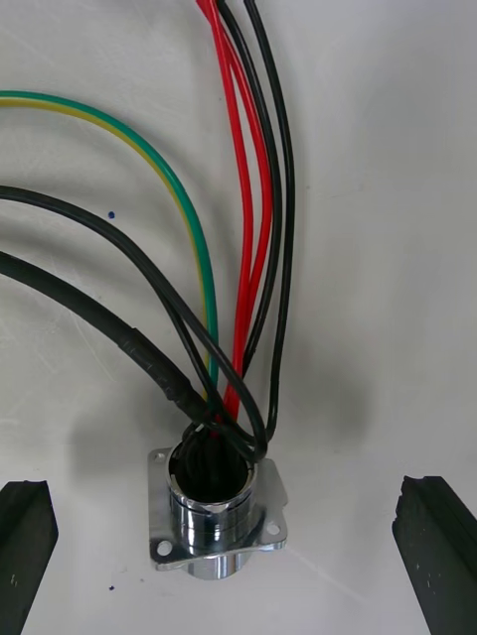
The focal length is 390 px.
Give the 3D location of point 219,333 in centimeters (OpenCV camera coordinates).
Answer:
(-0.4, 0.5, 10.5)

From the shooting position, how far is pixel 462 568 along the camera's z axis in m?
0.074

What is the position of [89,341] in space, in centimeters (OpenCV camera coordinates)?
(-3.9, 0.7, 10.4)

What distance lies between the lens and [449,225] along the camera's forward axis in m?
0.102

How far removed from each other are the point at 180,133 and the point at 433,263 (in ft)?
0.243

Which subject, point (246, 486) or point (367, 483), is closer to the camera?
point (246, 486)

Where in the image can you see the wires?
(250, 198)

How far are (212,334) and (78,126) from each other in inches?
2.36

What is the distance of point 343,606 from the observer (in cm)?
12.6

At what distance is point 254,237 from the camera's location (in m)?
0.101

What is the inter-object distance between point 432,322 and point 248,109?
0.243 ft

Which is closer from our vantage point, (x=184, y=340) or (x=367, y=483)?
(x=184, y=340)

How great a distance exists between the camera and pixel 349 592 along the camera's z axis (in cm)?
12.5

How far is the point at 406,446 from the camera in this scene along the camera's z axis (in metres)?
0.115

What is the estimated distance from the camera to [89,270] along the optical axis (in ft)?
0.328

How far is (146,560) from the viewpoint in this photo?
0.118m

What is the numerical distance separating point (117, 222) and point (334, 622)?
0.143 m
